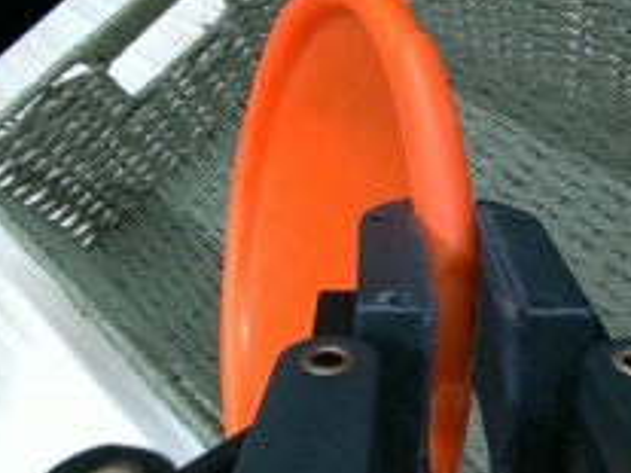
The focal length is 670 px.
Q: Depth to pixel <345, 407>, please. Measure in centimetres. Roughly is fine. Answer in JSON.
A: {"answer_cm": 6}
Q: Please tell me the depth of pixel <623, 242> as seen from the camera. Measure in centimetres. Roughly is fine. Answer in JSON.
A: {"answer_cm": 33}
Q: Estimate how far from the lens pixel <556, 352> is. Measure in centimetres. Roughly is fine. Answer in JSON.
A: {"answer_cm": 7}
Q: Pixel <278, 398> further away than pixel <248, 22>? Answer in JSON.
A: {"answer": false}
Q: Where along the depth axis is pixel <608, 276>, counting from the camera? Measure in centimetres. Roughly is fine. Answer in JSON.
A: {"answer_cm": 32}
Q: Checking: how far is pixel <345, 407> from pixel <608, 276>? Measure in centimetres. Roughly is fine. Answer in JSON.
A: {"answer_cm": 30}
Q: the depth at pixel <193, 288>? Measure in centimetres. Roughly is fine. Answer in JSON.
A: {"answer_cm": 40}
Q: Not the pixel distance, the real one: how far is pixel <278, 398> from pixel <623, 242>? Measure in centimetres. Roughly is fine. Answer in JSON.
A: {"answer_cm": 31}
